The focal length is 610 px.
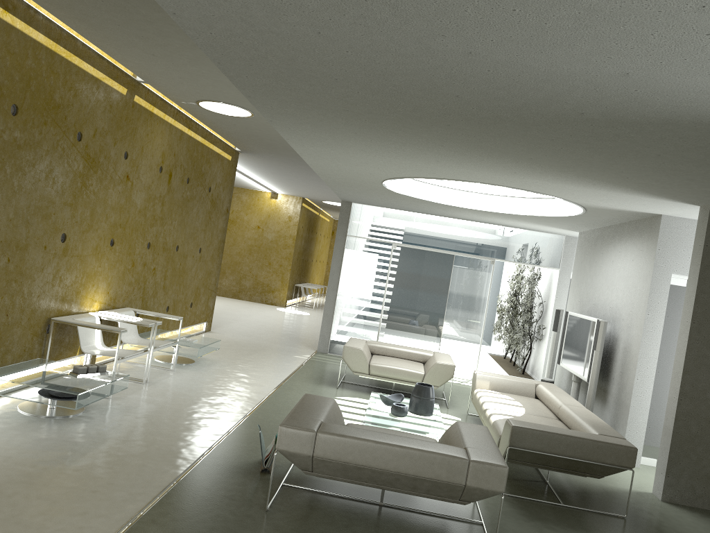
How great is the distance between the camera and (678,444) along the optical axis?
18.1ft

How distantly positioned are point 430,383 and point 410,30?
5.92 meters

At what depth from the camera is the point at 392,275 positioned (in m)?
10.7

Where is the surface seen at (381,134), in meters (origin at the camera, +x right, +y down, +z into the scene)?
(0.21, -1.04, 4.83)

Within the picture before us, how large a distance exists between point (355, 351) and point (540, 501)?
349 centimetres

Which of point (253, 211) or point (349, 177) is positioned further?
point (253, 211)

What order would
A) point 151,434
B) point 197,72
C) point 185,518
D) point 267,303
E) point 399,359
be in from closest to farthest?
point 185,518
point 151,434
point 197,72
point 399,359
point 267,303

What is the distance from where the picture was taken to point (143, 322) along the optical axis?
662 cm

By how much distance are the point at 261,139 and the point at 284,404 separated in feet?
14.7

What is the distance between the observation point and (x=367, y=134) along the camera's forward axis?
494 centimetres

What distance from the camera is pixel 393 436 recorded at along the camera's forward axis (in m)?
4.05

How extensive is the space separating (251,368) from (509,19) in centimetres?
681

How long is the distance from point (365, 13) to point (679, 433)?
4849 mm

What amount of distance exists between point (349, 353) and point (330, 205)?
39.3ft

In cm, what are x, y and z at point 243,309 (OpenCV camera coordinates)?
(-289, 110, 1584)

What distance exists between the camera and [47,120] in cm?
545

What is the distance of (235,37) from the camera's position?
310 cm

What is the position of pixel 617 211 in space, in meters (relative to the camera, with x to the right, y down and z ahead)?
(2.92, -0.61, 6.84)

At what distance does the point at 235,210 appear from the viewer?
18.3 m

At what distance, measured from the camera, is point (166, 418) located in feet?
18.4

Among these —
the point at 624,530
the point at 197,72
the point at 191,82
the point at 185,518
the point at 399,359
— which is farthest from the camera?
the point at 399,359

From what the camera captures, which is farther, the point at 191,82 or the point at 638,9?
the point at 191,82

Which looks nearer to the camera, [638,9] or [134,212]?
[638,9]
